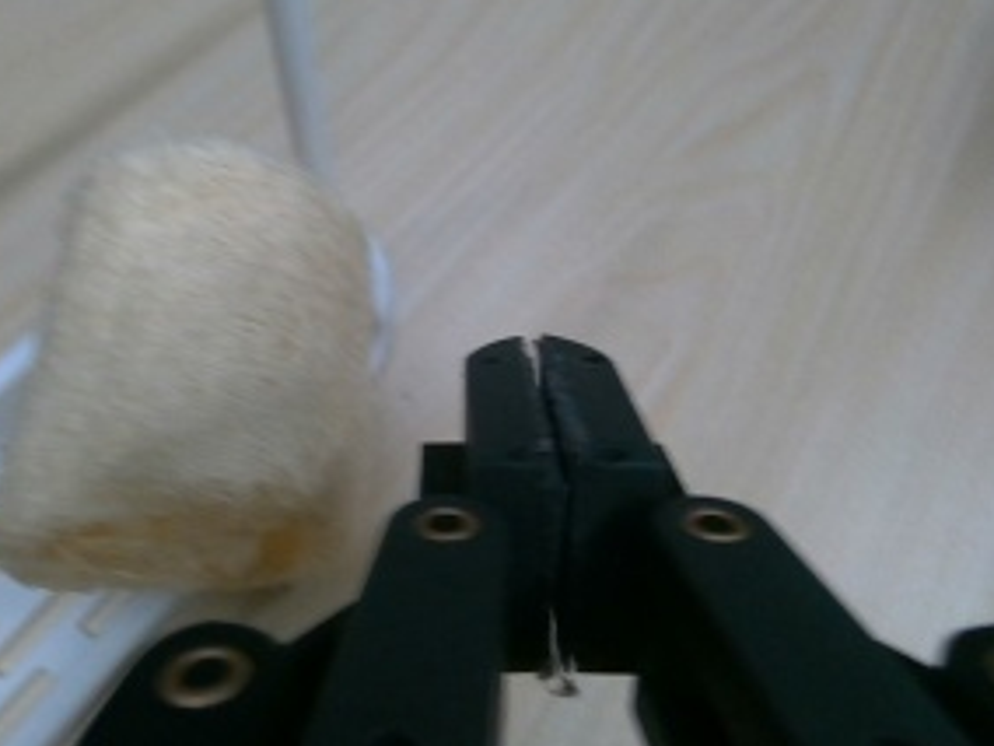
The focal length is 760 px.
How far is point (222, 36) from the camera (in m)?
0.246
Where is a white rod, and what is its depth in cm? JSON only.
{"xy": [292, 47], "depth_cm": 14.3}
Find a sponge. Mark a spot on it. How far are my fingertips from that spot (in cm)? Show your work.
Where the fingertips would meet: at (530, 404), depth ~ 11.4 cm
Sponge: at (183, 450), depth ~ 13.1 cm
Ahead = object depth - fingertip depth = 13.1 - 11.4 = 1.7 cm
Right of the fingertips ~ -5.8 cm
Down from the fingertips ~ 0.9 cm
Straight-line distance = sqrt(ahead**2 + right**2 + down**2) = sqrt(1.7**2 + (-5.8)**2 + 0.9**2) = 6.1 cm
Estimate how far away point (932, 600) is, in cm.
17.4
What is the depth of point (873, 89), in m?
0.257
